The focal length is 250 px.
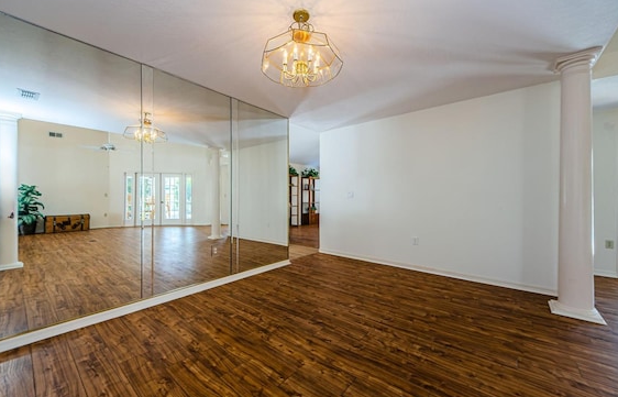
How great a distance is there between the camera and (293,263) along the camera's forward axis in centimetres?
463

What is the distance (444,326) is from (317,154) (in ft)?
24.5

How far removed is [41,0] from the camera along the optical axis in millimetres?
1743

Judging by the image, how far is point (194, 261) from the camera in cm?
380

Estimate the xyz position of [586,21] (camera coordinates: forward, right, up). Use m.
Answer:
(2.01, 2.27, 1.45)

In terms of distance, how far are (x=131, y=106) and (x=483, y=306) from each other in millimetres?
4802

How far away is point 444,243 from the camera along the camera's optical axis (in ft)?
13.0

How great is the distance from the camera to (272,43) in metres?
2.22

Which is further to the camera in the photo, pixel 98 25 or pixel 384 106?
pixel 384 106

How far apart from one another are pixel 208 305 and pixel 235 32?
111 inches

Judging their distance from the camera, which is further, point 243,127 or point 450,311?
point 243,127

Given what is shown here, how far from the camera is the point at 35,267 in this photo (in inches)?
95.2

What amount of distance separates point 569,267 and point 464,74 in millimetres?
2382

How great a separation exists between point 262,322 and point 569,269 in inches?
127

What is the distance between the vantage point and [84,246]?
2.99m

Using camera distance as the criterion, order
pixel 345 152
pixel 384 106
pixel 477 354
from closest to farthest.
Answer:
1. pixel 477 354
2. pixel 384 106
3. pixel 345 152

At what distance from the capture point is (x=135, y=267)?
3186 millimetres

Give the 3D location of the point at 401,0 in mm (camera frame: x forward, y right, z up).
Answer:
(1740, 666, 1434)

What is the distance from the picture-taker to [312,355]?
1.96 metres

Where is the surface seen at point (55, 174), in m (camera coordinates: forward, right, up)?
(2.57, -2.72, 0.27)

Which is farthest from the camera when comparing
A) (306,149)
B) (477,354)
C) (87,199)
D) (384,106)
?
(306,149)

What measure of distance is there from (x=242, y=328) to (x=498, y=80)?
4.09m
